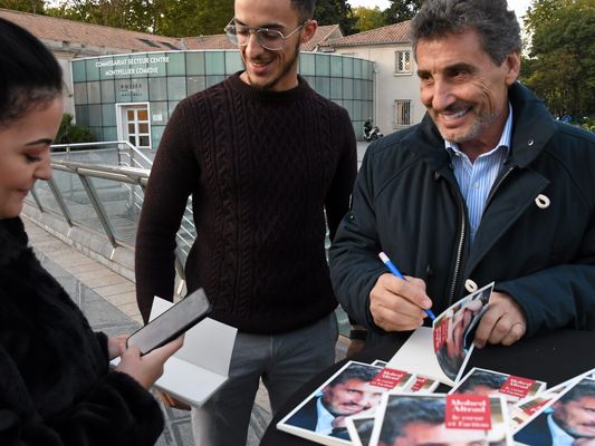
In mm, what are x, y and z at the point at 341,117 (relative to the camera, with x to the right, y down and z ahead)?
(173, -419, 2406)

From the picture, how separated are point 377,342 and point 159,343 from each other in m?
0.72

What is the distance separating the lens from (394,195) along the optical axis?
2013 millimetres

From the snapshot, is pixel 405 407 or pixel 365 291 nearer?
pixel 405 407

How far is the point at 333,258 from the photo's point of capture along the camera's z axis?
212cm

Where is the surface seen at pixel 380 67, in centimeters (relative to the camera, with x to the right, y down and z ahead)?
(593, -1118, 4348)

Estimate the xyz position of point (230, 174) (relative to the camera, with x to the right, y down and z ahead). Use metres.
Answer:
(-0.24, -0.17, 2.14)

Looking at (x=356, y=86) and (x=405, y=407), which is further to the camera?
(x=356, y=86)

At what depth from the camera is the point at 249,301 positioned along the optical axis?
2188 mm

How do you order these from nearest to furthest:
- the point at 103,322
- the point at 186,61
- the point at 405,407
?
1. the point at 405,407
2. the point at 103,322
3. the point at 186,61

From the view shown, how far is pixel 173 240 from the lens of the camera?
7.62 ft

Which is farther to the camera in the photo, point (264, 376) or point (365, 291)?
point (264, 376)

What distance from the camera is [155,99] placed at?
34.0m

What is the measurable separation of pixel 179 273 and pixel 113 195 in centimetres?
154

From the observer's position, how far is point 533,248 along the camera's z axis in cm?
183

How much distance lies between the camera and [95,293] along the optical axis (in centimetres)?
612

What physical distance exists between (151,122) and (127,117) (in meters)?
2.02

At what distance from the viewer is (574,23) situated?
48.5m

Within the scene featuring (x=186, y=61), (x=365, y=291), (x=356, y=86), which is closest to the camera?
(x=365, y=291)

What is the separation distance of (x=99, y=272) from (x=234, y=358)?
5.21 metres

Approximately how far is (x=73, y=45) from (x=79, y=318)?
136ft

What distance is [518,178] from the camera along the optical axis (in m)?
1.83

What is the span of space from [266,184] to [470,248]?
0.75 m
